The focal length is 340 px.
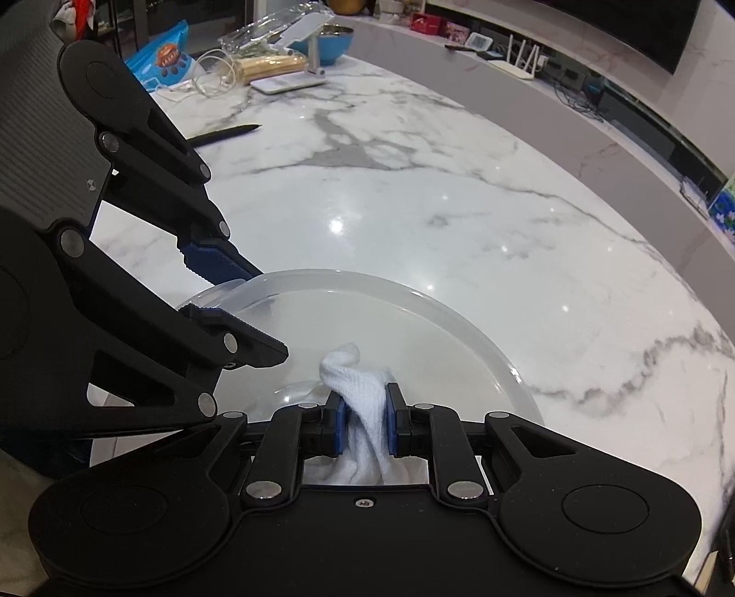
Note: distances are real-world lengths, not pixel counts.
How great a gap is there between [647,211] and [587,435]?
124.2 cm

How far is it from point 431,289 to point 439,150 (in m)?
0.207

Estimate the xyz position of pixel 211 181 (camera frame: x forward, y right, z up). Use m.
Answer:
(0.278, -0.142, 0.119)

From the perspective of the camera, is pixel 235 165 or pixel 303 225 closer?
pixel 303 225

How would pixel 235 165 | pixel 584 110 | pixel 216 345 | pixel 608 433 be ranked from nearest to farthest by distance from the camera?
pixel 216 345 → pixel 608 433 → pixel 235 165 → pixel 584 110

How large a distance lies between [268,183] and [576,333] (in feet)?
0.942

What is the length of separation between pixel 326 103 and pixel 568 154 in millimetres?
1139

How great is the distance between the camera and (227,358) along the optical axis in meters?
0.102

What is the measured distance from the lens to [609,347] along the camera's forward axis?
0.229 m

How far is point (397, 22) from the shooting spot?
55.86 inches

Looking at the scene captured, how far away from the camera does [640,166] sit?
0.859m

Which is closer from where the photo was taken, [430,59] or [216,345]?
[216,345]

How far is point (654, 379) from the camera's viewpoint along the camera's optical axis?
217 millimetres

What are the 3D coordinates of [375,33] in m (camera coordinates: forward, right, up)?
(1.409, 0.056, 1.491)

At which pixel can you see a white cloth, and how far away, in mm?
(363,409), 122 mm

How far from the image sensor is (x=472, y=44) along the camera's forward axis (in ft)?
4.121

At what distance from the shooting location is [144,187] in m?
0.091

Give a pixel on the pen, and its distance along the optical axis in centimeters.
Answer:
(224, 133), 31.8 centimeters

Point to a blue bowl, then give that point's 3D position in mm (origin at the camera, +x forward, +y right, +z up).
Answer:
[330, 44], at (459, -60, 456)

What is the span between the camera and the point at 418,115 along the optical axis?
15.97 inches
